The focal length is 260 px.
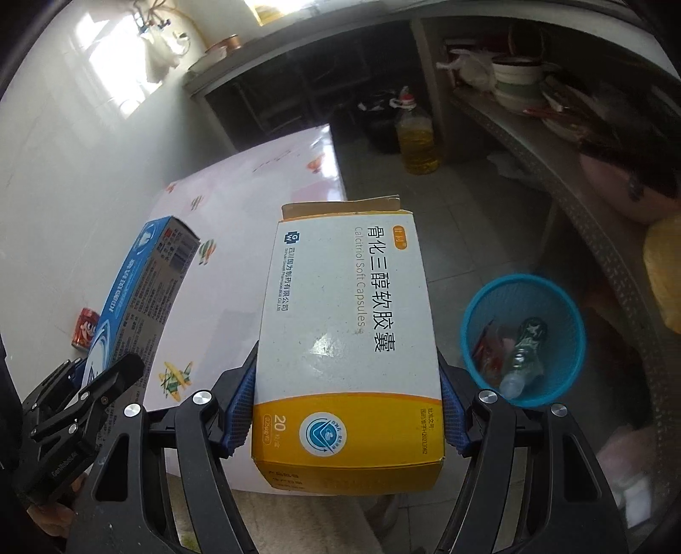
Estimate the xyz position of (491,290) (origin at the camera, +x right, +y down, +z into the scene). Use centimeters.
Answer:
(25.6, 1.7, 41.7)

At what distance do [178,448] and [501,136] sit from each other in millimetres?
706

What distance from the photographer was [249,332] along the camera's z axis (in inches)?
8.19

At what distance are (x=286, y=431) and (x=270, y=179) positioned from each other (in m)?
0.364

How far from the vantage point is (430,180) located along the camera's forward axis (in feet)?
3.074

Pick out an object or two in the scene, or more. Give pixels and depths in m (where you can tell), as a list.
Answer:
- oil jug [415, 137]: 0.867 m
- can [87, 328]
- blue mesh bin [524, 337]
- toothpaste box [141, 290]

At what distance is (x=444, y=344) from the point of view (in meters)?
0.592

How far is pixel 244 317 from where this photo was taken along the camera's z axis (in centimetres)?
22.0

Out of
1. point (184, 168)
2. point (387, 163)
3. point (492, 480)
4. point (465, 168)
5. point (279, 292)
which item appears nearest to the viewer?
point (492, 480)

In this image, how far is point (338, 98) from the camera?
3.733 ft

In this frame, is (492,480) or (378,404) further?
(378,404)

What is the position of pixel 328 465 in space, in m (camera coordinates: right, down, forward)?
(-0.007, 0.066, 0.077)

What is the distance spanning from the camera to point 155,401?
195 millimetres

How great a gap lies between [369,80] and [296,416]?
4.685 feet

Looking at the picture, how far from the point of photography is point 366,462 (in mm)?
77

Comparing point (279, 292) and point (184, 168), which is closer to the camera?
point (279, 292)

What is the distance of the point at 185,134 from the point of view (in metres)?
0.778
